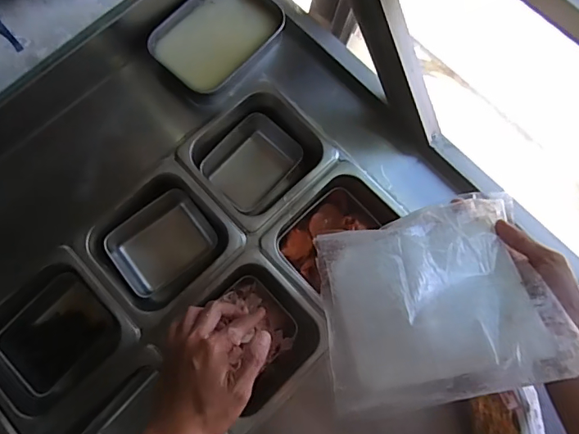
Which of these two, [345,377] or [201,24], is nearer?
[345,377]

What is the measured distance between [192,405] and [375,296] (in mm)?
210

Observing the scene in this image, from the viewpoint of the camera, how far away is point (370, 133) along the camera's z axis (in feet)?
2.190

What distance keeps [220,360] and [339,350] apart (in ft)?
0.412

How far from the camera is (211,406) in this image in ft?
1.476

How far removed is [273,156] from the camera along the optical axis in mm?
720

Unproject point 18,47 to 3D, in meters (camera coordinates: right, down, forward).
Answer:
(-0.905, -0.567, 1.431)

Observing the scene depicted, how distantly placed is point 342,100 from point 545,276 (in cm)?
33.7

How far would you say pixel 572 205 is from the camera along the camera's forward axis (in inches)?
62.75

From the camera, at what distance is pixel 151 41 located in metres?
0.605

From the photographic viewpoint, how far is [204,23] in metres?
0.635

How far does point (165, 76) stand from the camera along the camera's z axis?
60.9 cm

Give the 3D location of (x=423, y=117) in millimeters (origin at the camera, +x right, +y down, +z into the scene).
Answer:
(171, -130, 612)

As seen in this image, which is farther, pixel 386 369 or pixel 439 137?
pixel 439 137

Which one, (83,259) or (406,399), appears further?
(83,259)

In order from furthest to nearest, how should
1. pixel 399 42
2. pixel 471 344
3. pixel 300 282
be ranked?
pixel 300 282 > pixel 399 42 > pixel 471 344

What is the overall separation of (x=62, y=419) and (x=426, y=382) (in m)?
0.409

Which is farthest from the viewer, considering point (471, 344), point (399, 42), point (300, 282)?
point (300, 282)

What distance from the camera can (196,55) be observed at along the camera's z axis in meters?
0.620

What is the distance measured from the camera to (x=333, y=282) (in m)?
0.509

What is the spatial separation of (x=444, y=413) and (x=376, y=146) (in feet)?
1.168

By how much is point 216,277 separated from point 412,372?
251 millimetres

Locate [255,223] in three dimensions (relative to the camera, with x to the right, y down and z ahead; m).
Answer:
(-0.046, 0.007, 0.614)
